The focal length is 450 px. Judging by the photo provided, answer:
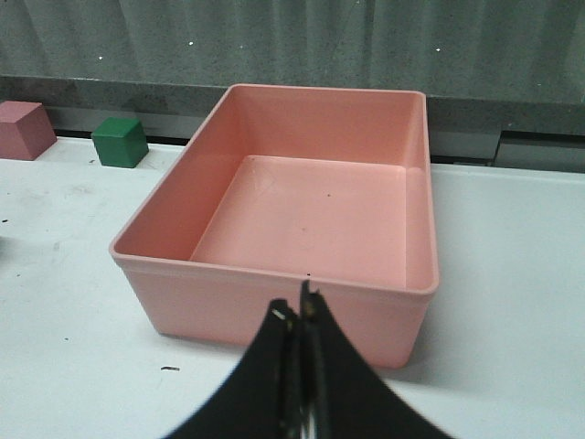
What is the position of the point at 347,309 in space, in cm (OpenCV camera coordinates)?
(4.1, 7.2, 32.1)

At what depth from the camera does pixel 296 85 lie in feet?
1.921

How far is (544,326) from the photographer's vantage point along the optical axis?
39.3cm

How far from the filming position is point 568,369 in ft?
1.180

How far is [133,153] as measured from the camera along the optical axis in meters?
0.615

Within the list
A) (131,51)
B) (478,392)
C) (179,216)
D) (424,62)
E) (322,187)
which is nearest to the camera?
(478,392)

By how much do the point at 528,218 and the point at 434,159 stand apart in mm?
149

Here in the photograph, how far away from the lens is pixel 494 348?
0.377 meters

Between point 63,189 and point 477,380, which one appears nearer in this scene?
point 477,380

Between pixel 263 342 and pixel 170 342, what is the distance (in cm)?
33.2

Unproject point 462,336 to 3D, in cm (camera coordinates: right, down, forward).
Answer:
(14.8, 10.9, 38.8)

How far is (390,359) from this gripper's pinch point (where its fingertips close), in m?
0.263

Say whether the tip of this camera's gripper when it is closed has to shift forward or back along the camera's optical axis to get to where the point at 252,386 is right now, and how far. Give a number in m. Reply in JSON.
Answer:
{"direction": "back", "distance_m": 0.041}

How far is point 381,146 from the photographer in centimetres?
58.0

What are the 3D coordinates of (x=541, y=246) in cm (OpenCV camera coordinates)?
(26.1, 3.9, 47.0)

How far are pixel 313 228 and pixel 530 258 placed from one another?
0.732 ft

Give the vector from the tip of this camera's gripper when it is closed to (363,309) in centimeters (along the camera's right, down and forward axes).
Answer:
(4.9, 3.9, 20.1)

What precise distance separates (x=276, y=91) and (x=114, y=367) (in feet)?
1.175

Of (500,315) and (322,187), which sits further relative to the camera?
(322,187)

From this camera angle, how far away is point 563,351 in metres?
0.372

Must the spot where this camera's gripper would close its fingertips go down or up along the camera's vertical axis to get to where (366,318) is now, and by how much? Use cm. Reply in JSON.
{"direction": "down", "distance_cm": 4.7}

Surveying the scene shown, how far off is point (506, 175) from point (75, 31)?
2.423ft

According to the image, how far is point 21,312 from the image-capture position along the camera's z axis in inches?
16.82

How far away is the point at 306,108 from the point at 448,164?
7.99 inches

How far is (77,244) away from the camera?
501 mm

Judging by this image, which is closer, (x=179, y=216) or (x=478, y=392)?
(x=478, y=392)

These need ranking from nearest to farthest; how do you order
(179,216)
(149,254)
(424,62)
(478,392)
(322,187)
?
(478,392) → (149,254) → (179,216) → (322,187) → (424,62)
